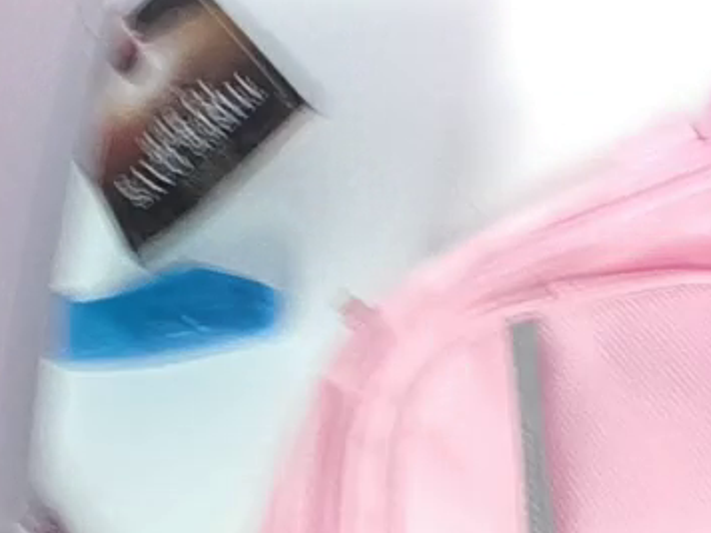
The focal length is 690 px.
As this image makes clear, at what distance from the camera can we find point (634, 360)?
198 millimetres

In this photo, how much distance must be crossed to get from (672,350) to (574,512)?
0.184 feet

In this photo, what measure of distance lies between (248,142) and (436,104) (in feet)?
0.38

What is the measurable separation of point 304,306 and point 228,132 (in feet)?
0.41

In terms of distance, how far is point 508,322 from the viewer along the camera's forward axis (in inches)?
8.72

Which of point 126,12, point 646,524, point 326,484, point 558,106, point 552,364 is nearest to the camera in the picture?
point 646,524

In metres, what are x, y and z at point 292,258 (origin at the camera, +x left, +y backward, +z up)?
(0.035, -0.388, 0.004)

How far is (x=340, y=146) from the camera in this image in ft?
1.29

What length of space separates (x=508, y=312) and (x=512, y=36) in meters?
0.20

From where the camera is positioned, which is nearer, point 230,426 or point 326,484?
point 326,484

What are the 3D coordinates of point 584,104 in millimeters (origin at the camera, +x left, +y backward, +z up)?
(-119, -338, 83)

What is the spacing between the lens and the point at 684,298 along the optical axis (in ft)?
0.65

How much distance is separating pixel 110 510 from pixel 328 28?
33.6 cm

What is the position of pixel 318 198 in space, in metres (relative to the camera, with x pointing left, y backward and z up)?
(0.021, -0.391, 0.039)

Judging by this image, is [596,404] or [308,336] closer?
[596,404]

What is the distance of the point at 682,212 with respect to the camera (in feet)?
0.70

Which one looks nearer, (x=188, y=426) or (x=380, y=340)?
(x=380, y=340)

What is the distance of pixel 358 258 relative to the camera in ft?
1.21

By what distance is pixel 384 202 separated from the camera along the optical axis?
372 mm

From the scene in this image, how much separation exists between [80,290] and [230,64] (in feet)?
0.62

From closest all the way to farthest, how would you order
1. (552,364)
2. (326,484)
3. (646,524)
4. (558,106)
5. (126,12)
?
(646,524), (552,364), (326,484), (558,106), (126,12)

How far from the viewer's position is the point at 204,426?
1.258 ft

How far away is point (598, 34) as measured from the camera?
0.34 m
